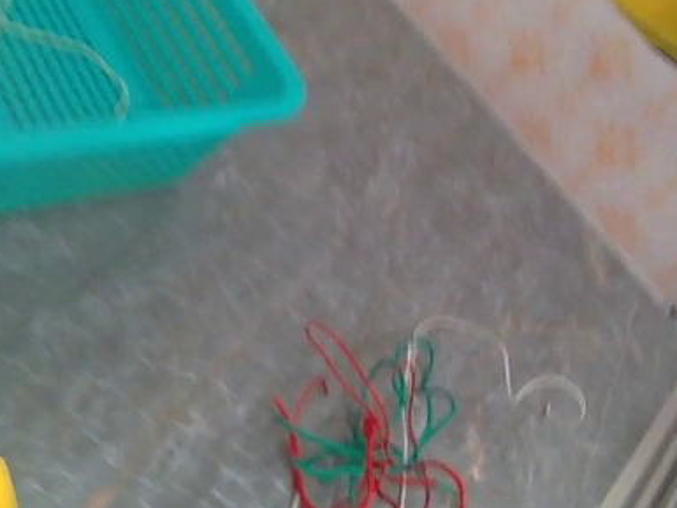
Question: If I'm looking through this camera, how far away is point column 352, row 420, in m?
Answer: 0.415 m

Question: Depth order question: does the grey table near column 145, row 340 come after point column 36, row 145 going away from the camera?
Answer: Yep

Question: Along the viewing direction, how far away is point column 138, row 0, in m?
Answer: 0.465 m

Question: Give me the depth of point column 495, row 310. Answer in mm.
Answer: 538 mm

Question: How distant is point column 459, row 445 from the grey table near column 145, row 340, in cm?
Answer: 20.9 cm

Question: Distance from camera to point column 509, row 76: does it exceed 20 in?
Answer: Yep

